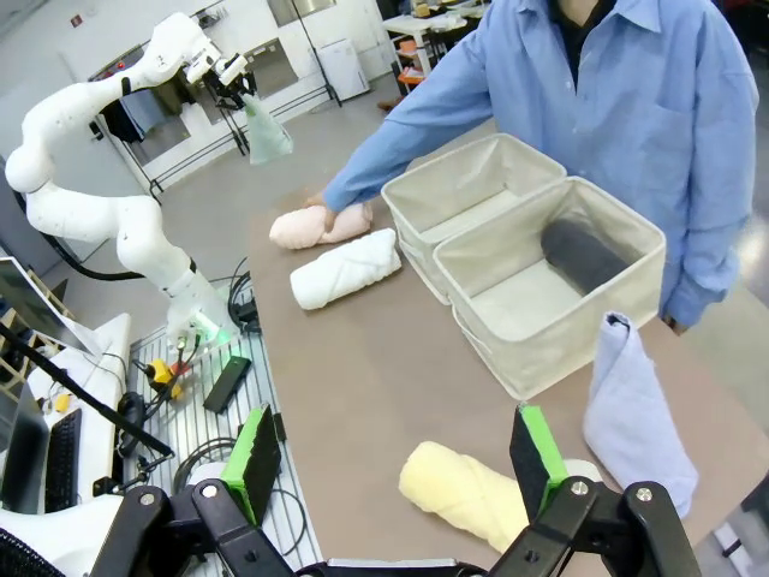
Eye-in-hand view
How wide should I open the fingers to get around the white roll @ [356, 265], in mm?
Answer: 88 millimeters
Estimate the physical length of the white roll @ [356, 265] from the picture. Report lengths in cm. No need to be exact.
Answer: 21 centimeters
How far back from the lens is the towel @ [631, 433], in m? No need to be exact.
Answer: 0.41 meters
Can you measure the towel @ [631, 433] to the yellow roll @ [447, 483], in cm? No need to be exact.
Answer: 21 centimeters
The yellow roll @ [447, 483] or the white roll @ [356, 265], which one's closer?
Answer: the yellow roll
